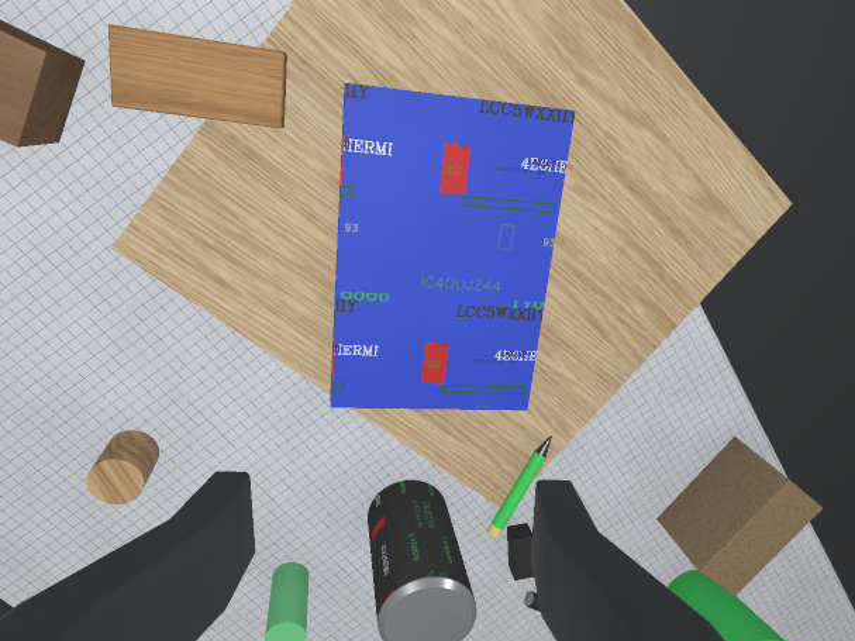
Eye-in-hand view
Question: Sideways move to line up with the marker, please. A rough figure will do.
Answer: 68mm to the right.

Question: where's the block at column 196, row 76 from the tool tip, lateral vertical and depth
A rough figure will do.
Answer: 135mm to the left, 129mm up, 252mm forward.

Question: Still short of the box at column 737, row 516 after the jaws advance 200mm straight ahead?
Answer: Yes.

